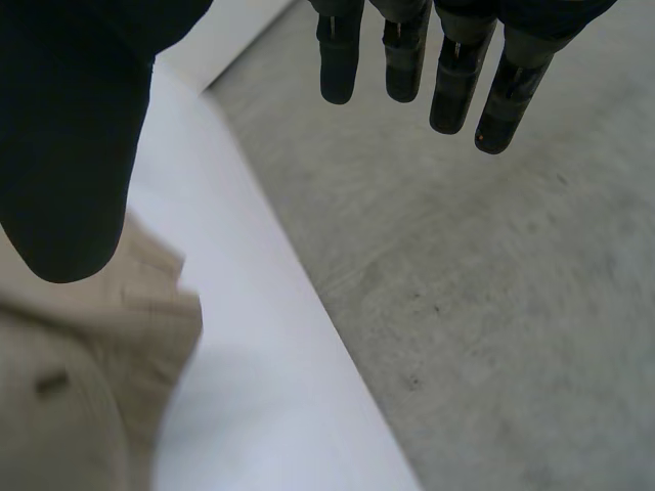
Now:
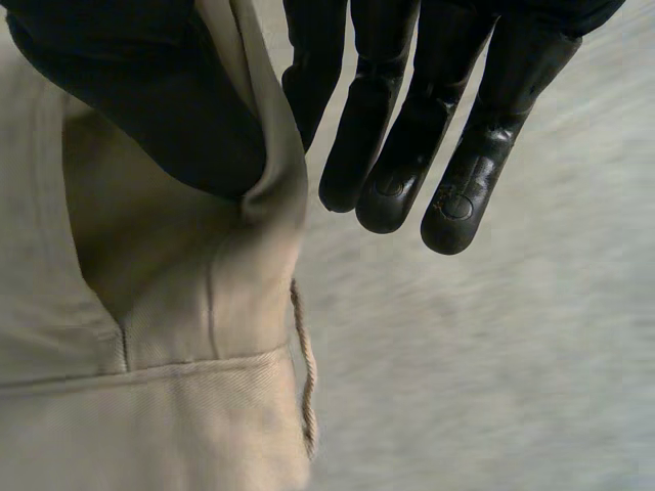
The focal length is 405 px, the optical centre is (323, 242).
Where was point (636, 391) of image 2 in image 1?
out of view
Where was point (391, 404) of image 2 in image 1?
out of view
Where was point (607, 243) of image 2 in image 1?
out of view
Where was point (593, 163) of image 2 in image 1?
out of view
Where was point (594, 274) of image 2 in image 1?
out of view
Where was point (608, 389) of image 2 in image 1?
out of view
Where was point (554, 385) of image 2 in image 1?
out of view
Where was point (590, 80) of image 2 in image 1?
out of view
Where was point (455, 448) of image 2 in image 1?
out of view
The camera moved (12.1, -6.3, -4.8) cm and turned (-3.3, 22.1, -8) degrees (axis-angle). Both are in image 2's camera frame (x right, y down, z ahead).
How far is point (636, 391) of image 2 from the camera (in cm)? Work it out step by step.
Same point in image 1: out of view, so can't triangulate
Depth by eye ~ 59.3 cm
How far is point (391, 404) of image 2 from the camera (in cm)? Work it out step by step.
Same point in image 1: out of view, so can't triangulate
Depth by eye ~ 64.8 cm
